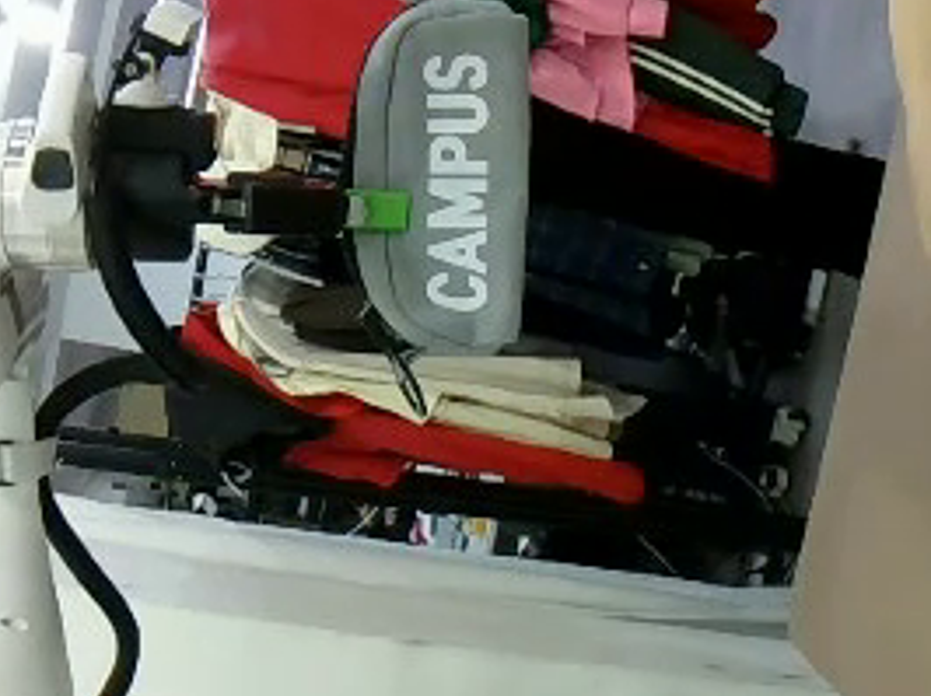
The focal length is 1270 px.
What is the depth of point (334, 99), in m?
1.832
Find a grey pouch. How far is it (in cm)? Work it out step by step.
Pixel: (442, 106)
Opposite edges: (355, 170), (526, 176)
Span in pixels = √((526 - 355)² + (176 - 170)²) = 171 px
Actual span ≈ 9.9 cm
Depth = focal length · actual span / span in pixels = 1270 · 9.9 / 171 = 73.5 cm
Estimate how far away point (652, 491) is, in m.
2.206
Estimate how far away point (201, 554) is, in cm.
214.3
